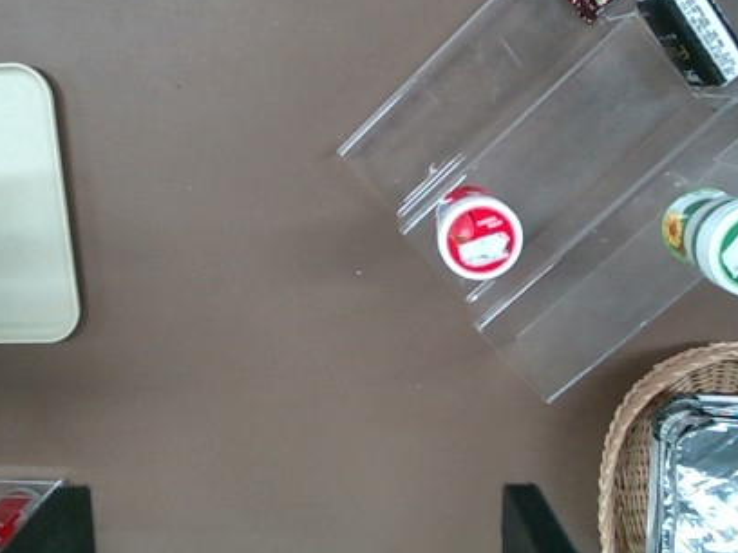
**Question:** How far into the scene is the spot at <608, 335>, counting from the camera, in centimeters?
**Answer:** approx. 61.2 centimeters

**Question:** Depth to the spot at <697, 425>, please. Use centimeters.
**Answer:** approx. 57.1 centimeters

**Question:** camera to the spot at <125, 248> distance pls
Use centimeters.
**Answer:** approx. 63.7 centimeters

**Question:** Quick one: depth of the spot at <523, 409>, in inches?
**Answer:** approx. 26.0 inches

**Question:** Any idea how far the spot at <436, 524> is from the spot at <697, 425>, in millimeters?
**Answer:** approx. 257 millimeters

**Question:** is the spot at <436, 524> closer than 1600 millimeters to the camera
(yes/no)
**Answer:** yes

